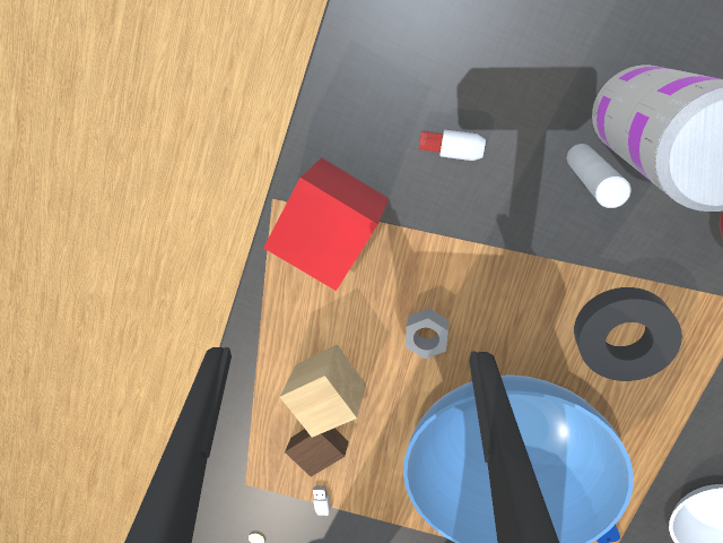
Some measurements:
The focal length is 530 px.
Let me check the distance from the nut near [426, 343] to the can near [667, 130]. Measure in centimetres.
Measured in 3D, the distance from the nut near [426, 343] to the can near [667, 130] is 24.8 cm.

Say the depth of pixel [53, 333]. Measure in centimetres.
In camera coordinates, pixel [53, 333] has a depth of 160.7 cm.

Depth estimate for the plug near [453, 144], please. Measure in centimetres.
The distance from the camera to the plug near [453, 144] comes out to 35.6 cm.

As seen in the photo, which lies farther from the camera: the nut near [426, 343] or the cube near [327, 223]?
Comparing how far the nut near [426, 343] and the cube near [327, 223] are from the camera, the farther is the nut.

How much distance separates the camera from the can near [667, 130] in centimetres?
Looking through the camera, the can near [667, 130] is about 22.4 cm away.

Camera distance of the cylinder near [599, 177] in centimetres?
The camera is separated from the cylinder near [599, 177] by 28.6 cm.

